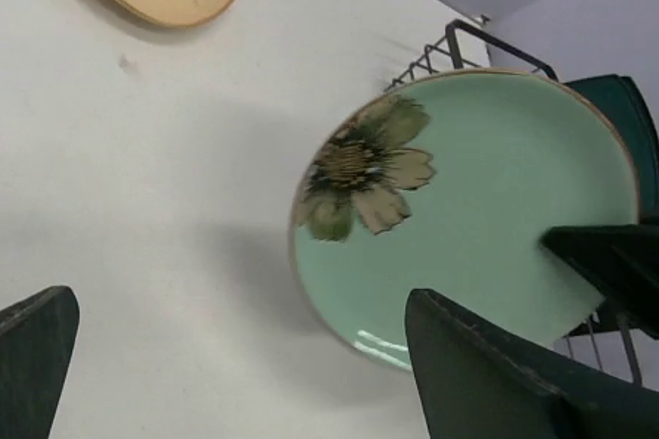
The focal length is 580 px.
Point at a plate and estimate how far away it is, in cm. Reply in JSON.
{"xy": [437, 190], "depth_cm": 33.1}
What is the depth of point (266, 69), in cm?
53.7
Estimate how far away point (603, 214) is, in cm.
32.4
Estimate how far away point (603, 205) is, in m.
0.322
